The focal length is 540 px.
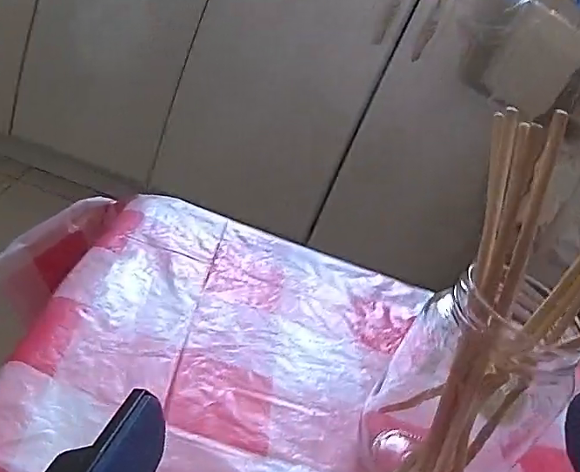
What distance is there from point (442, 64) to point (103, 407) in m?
0.920

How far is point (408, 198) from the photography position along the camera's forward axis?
1.102m

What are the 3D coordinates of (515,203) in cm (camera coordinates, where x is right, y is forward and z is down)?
(9.4, 21.1, -1.4)

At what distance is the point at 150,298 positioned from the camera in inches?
12.32

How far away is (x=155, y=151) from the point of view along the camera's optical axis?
111.4cm

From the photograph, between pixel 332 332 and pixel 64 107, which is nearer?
pixel 332 332

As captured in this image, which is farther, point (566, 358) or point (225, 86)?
point (225, 86)

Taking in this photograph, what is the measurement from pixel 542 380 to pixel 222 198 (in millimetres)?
996

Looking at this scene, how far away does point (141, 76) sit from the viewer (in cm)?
103.8

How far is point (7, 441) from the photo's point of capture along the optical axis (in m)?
0.194

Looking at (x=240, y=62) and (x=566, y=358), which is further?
(x=240, y=62)

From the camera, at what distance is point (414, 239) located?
1147 mm

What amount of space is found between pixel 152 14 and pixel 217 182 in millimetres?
380

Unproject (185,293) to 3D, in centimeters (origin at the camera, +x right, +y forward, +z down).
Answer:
(-6.6, 33.0, 3.6)

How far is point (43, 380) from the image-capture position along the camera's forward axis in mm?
229

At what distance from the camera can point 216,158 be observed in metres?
1.112

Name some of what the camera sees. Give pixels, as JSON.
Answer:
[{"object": "clear glass jar", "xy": [471, 405]}]

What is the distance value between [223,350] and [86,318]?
8.0 cm
